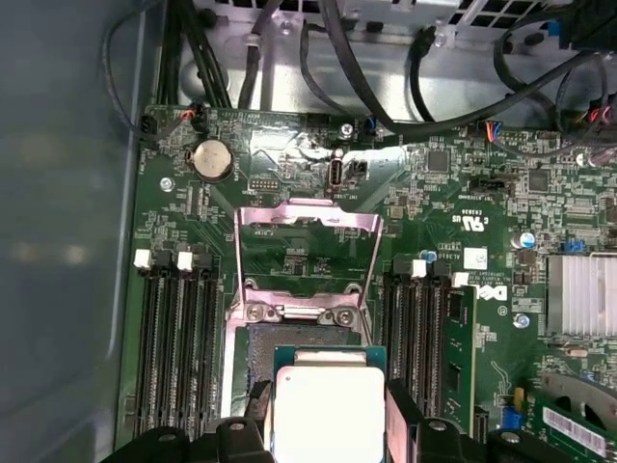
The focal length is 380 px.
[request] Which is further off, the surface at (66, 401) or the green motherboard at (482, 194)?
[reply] That's the green motherboard at (482, 194).
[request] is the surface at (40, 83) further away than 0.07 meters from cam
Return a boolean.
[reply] true
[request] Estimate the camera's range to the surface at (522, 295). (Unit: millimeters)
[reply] 209 millimeters, roughly.
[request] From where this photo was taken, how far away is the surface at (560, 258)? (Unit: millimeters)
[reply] It's 200 millimeters away.
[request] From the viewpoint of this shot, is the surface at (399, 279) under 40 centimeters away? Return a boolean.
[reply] true
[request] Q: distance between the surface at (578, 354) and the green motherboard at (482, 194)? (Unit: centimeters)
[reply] It comes to 10.1 centimeters.
